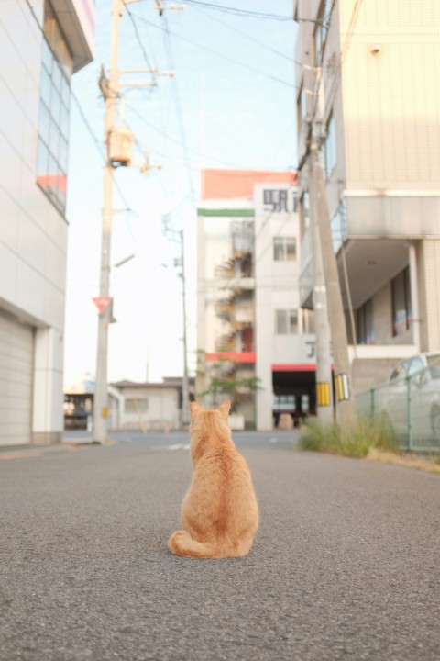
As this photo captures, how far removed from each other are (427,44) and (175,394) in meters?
33.0

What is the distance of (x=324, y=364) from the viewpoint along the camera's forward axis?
16203mm

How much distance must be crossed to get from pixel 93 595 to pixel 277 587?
745 millimetres

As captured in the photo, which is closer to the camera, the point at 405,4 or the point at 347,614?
the point at 347,614

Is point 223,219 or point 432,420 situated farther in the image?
point 223,219

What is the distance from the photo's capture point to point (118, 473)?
8.40 metres

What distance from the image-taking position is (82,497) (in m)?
5.68

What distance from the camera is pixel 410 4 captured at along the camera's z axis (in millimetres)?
19031

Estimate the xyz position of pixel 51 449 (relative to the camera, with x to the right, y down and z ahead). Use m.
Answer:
(-4.11, 2.90, 15.30)

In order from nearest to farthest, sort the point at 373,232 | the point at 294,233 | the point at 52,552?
the point at 52,552
the point at 373,232
the point at 294,233

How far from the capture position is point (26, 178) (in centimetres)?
1514

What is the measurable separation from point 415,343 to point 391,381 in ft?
27.1

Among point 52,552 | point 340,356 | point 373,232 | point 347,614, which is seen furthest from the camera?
point 373,232

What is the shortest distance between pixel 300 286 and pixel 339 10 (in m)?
12.2

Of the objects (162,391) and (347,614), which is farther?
(162,391)

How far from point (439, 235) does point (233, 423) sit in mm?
21595

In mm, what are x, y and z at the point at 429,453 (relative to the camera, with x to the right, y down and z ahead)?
(3123, 1824, 9344)

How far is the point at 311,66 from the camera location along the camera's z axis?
18297 millimetres

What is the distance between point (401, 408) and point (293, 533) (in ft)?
24.4

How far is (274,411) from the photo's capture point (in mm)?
55938

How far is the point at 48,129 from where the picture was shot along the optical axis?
17438 mm

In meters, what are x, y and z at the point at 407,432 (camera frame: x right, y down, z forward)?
(3.18, 1.73, 10.63)

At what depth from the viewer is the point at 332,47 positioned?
1966 cm
